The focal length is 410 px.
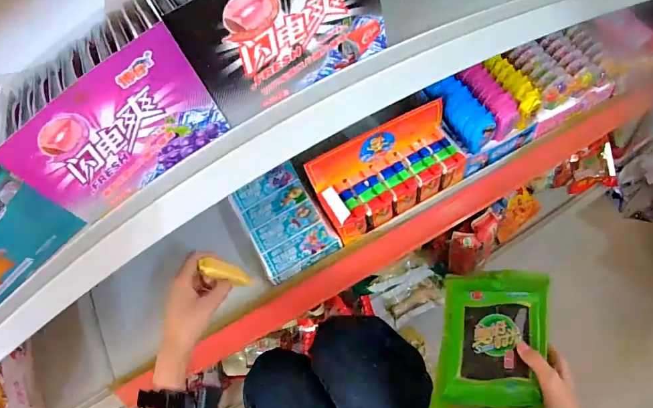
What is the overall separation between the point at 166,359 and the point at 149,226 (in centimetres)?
19.2

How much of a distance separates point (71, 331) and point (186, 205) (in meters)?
0.478

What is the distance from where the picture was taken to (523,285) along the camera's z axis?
45.8 centimetres

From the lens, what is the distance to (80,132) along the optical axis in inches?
9.10

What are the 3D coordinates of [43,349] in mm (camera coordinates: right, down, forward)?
(-506, 235, 570)

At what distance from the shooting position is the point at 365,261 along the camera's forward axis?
59.0 cm

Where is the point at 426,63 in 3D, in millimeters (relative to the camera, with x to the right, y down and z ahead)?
(82, -119, 319)

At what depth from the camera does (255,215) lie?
1.950 feet

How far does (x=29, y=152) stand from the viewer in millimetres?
217

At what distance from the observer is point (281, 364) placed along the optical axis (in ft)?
1.865

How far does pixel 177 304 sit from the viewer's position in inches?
18.10

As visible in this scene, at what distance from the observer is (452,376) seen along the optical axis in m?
0.410

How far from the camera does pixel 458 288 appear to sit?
47.8 centimetres

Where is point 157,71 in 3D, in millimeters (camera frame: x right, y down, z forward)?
(-102, -87, 232)
